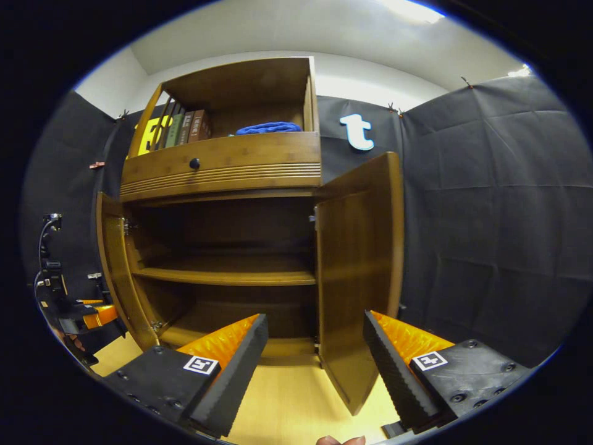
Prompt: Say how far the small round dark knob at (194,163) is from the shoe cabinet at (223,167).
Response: 7.1 cm

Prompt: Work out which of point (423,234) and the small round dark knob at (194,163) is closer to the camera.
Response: The small round dark knob at (194,163)

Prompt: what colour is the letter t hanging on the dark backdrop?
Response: it's light blue with a whitish look.

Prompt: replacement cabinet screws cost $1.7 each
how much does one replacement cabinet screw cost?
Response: each one costs $1.7.

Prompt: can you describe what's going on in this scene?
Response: a gripper with two jaws is facing a wooden cabinet whose lower doors are both open, showing empty shelves. above them is a drawer and an open shelf with some books and something blue on it. dark cloth hangs around the walls, and another bit of robot gear is off to the left.

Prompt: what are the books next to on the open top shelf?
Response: a bundle of blue fabric

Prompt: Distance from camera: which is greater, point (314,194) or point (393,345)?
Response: Point (314,194)

